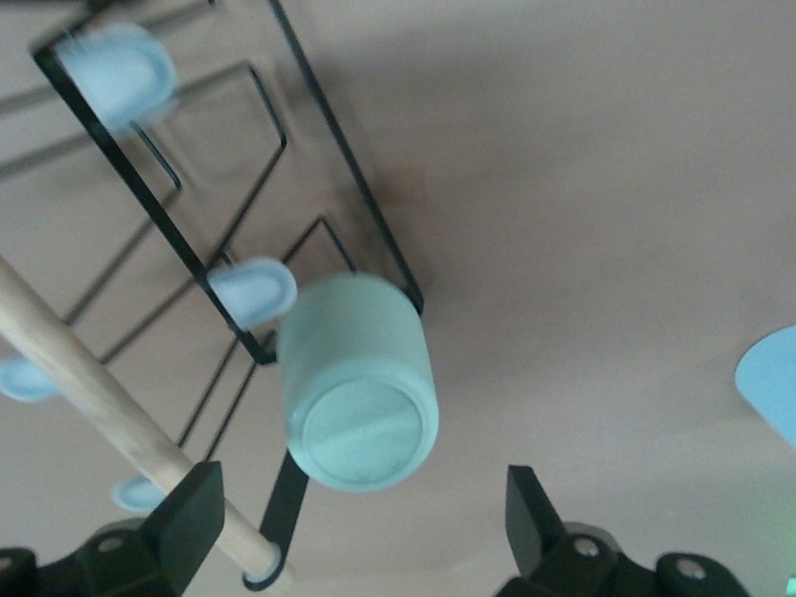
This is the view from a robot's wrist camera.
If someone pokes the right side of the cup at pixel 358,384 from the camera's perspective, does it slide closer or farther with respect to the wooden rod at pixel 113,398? Closer.
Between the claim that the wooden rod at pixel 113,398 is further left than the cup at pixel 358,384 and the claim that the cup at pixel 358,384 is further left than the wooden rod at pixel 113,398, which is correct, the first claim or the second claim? The first claim.
